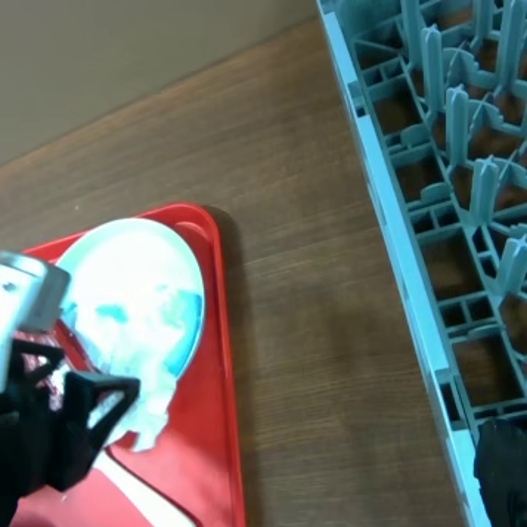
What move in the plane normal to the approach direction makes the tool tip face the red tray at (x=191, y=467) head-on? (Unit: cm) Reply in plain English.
4.7 cm to the left and 22.6 cm down, then it's aligned.

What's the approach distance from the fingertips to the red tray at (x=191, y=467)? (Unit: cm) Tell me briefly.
About 20.0 cm along the axis.

